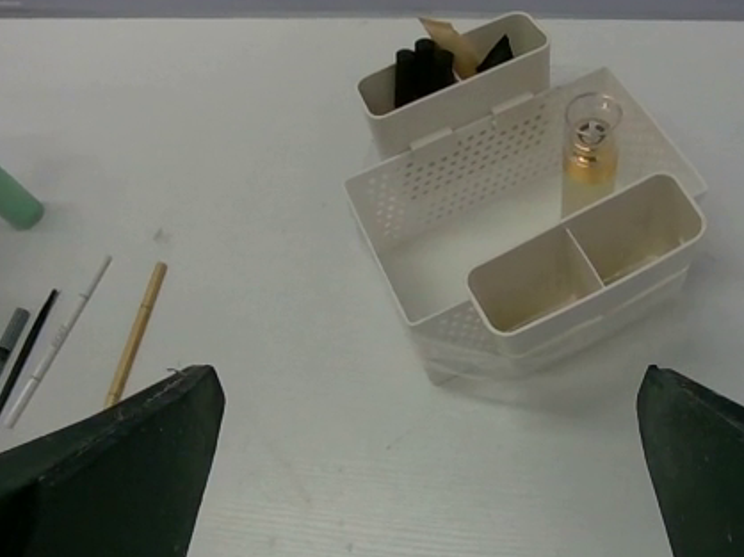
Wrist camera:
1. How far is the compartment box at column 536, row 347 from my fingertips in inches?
Something like 10.1 inches.
